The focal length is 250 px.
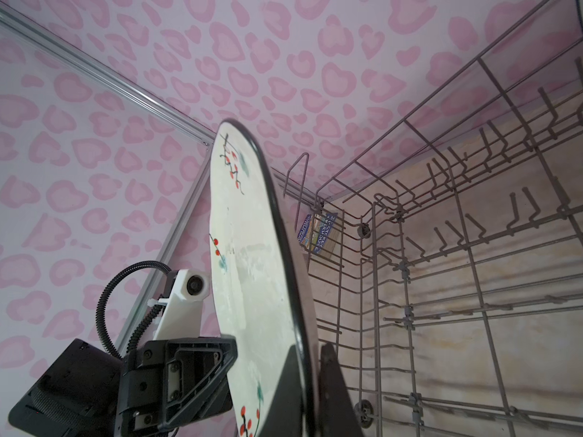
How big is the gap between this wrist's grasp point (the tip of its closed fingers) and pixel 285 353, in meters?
0.026

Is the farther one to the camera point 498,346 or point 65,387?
point 498,346

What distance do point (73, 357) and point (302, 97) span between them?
1.761 feet

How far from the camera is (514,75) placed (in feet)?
1.194

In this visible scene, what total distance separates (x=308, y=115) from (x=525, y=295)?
0.507m

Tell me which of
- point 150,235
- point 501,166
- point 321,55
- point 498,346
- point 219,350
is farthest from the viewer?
point 150,235

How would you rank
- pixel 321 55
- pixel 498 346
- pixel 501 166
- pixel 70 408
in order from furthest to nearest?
pixel 321 55
pixel 501 166
pixel 498 346
pixel 70 408

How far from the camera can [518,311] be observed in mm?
281

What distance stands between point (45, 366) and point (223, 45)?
2.359 ft

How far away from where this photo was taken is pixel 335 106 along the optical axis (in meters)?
0.537

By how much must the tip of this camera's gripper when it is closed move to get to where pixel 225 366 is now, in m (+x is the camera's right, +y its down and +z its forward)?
(-0.061, 0.066, 0.117)

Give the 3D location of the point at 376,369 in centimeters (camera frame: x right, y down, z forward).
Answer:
(14.5, 24.0, 40.5)

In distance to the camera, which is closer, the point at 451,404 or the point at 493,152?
the point at 451,404

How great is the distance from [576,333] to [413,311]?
195 mm

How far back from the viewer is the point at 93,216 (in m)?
0.621

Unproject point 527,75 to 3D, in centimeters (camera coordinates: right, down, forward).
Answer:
(34.3, -19.4, 33.1)

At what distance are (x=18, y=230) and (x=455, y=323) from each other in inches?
33.59

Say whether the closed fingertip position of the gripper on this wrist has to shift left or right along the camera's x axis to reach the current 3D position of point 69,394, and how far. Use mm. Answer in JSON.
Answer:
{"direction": "left", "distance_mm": 215}

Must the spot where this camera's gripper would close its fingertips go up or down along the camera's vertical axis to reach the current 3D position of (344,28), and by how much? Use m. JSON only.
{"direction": "up", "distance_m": 0.346}

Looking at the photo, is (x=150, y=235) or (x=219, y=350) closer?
(x=219, y=350)

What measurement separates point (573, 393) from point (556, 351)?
35 millimetres

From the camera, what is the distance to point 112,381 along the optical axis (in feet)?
0.868

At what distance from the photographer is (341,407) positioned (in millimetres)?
64

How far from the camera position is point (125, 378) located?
22.1 cm

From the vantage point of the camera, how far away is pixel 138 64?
2.048 ft

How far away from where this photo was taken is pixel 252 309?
0.156m

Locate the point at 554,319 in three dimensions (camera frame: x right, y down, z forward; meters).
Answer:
(0.296, 0.106, 0.253)
